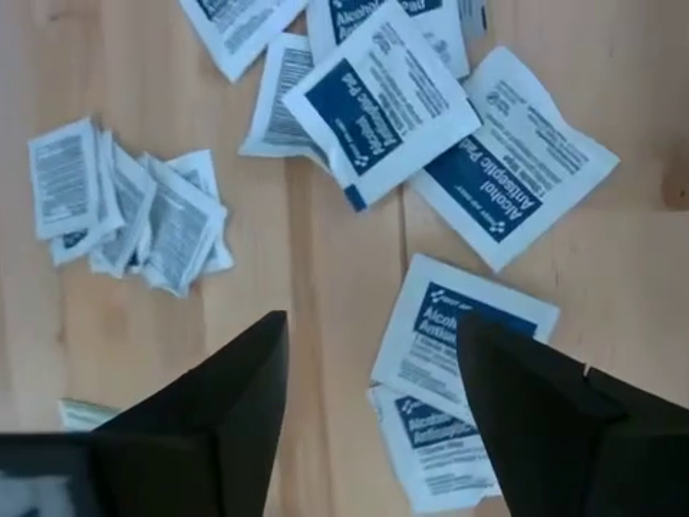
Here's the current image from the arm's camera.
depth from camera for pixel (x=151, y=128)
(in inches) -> 7.9 in.
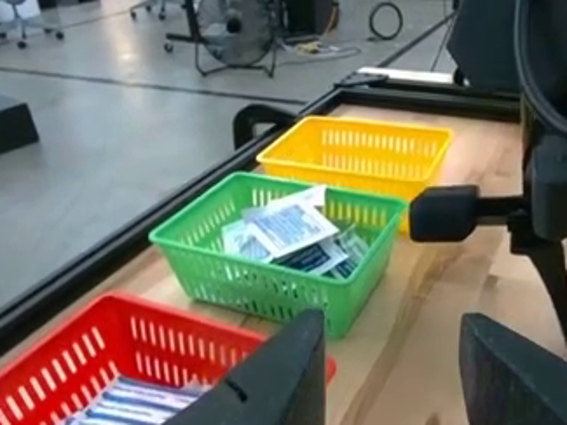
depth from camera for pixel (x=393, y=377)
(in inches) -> 13.1 in.
